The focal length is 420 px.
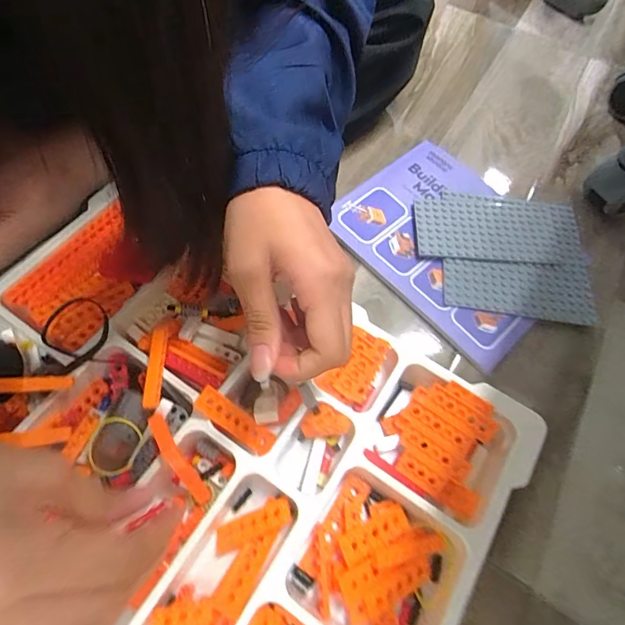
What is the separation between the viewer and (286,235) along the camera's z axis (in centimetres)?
21.5

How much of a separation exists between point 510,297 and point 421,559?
0.682 feet

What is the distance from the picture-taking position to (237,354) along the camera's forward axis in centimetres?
31.9

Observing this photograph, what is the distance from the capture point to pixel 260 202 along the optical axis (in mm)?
222

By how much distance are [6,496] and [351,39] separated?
12.81 inches

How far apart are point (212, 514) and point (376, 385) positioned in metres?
0.134

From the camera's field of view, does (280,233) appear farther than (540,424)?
No

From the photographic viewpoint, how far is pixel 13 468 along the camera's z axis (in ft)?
0.608

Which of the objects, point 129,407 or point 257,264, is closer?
point 257,264

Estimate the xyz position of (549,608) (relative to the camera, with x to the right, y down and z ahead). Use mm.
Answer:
(148, 184, 272)

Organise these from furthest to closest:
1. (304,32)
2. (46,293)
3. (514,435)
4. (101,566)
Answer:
1. (46,293)
2. (514,435)
3. (304,32)
4. (101,566)

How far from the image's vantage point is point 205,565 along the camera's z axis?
10.47 inches

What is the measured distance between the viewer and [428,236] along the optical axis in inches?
14.33

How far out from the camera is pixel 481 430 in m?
0.278

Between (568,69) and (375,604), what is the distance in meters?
0.569

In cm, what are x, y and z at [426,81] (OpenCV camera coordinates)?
(13.2, -26.8, 46.9)

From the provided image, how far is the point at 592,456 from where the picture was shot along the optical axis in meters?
0.372

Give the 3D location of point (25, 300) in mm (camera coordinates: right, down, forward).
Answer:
(-214, -9, 311)

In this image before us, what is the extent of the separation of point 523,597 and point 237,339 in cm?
25.4

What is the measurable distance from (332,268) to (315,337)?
0.038 meters

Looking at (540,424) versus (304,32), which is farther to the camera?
(540,424)

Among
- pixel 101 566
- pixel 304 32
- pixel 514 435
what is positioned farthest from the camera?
pixel 514 435

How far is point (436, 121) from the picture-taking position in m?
0.433
